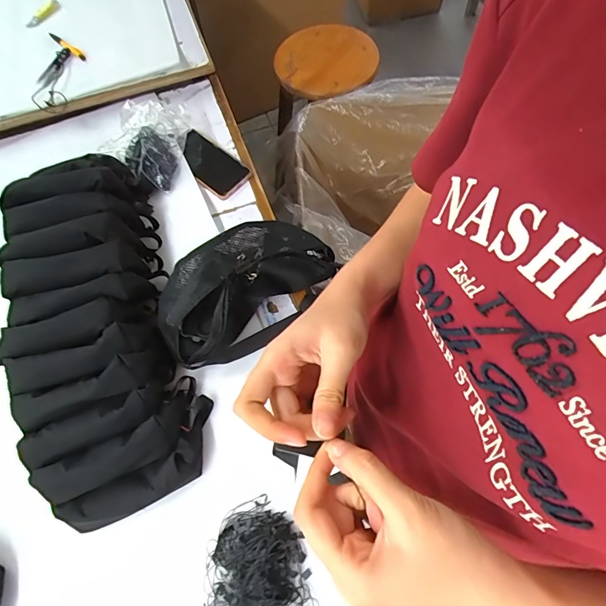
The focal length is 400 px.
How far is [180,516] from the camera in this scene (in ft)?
1.58

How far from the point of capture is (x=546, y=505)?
0.601 feet

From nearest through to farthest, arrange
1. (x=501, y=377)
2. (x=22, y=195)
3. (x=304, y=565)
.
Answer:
(x=501, y=377) < (x=304, y=565) < (x=22, y=195)

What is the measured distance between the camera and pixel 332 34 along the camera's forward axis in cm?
107.7

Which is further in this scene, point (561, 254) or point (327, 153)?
point (327, 153)

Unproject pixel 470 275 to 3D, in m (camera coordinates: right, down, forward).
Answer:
(0.089, -0.015, 0.211)

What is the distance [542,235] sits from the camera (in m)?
0.18

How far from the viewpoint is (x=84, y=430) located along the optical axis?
0.47 m

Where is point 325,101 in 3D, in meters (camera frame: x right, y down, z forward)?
(0.056, -0.502, 0.987)

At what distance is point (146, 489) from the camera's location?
46.7cm

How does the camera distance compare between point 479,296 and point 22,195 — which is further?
point 22,195

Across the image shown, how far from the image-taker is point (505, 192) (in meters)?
0.20

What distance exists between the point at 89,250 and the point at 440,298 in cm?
48.8

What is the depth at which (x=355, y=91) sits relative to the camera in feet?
3.31

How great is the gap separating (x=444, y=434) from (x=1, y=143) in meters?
0.88

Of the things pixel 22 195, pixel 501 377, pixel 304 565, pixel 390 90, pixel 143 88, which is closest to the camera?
pixel 501 377

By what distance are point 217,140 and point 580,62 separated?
639 millimetres

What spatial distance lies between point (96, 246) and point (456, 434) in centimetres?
50.7

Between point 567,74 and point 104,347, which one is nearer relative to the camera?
point 567,74

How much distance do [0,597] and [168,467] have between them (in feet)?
0.83

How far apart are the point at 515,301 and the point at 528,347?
2.3cm

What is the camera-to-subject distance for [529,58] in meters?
0.20

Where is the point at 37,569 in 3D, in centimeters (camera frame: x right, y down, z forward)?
(-31.9, 32.1, 47.6)
